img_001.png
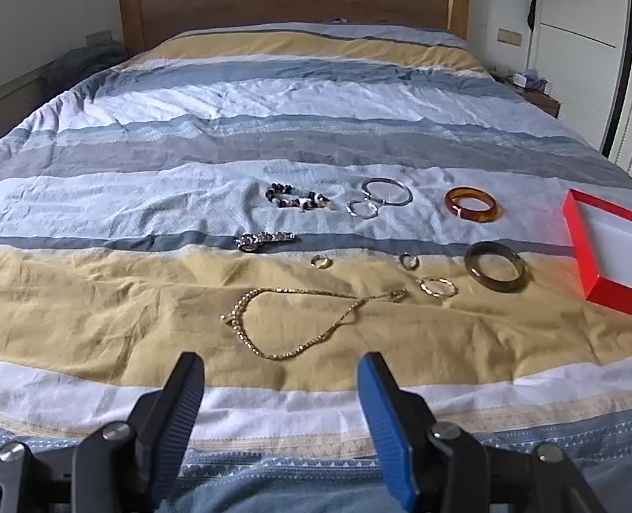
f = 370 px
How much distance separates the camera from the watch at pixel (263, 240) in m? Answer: 0.402 m.
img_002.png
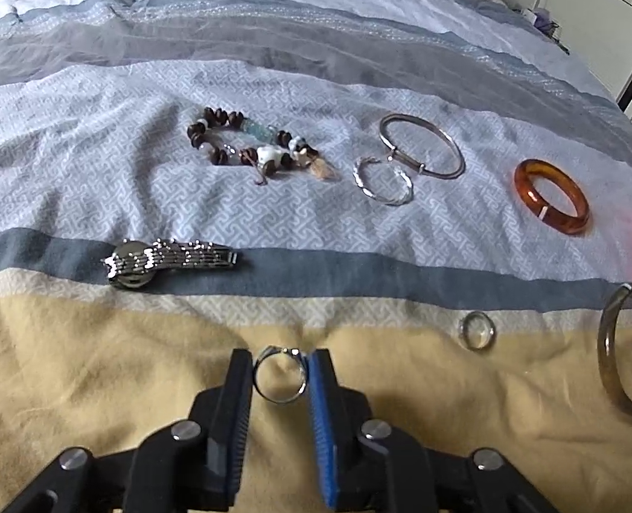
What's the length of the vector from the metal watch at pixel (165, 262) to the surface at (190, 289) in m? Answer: 0.017 m.
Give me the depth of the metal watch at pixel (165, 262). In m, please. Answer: 0.157 m.
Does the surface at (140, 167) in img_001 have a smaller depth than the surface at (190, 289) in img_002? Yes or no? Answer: No.
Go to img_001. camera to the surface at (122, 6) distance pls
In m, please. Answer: 1.444 m.
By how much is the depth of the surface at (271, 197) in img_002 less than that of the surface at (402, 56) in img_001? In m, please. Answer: 1.171 m.
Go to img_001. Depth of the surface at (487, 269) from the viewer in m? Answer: 0.385 m.
